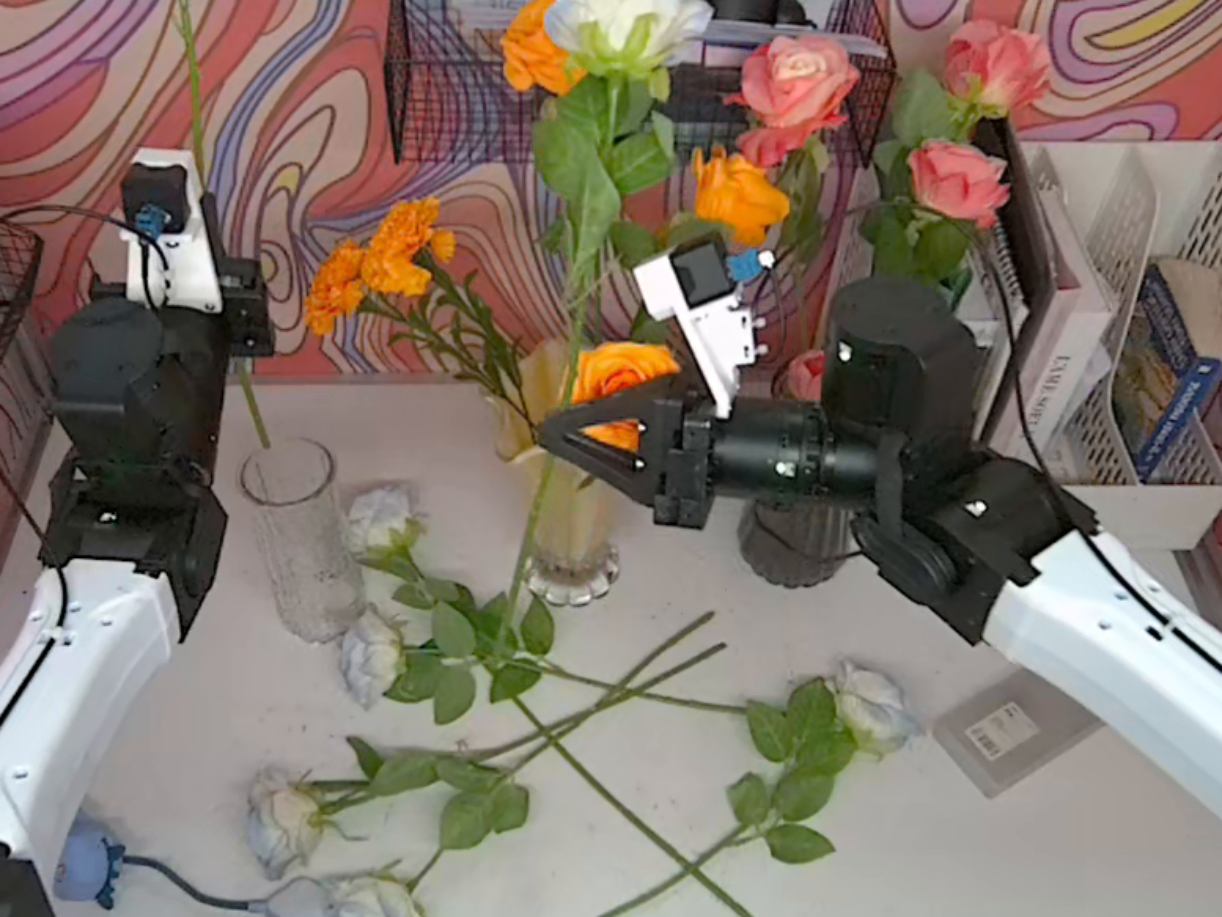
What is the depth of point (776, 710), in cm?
94.7
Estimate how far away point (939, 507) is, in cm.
55.1
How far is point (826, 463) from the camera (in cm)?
59.8
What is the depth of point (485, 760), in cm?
94.3
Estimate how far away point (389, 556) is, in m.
1.045
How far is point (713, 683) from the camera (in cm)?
100.1
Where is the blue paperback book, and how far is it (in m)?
(1163, 383), 1.025 m
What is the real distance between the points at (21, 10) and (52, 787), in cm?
74.5
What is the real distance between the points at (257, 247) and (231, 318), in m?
0.478
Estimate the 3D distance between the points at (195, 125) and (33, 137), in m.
0.148
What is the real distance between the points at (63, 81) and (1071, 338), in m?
0.870
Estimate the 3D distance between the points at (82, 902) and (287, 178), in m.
0.649
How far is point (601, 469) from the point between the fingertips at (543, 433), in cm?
4.2
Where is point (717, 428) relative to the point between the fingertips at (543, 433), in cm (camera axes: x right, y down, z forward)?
9.3, 0.0, -5.0
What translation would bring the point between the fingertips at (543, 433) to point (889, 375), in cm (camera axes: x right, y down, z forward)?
16.4, -2.2, -11.4
